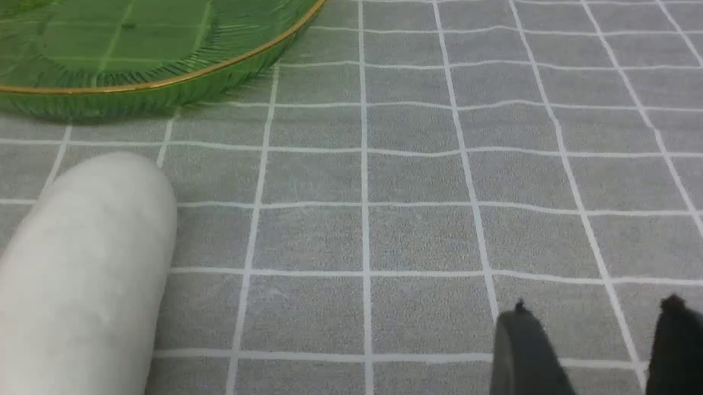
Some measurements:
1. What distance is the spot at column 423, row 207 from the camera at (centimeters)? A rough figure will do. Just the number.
30
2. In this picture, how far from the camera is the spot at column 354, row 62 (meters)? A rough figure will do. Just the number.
0.38
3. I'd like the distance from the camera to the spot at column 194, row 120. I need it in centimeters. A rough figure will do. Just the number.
34
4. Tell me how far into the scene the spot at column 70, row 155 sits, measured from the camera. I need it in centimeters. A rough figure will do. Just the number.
32
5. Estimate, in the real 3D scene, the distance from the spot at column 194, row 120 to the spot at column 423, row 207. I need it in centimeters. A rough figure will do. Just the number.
12
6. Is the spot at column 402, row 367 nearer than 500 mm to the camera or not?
Yes
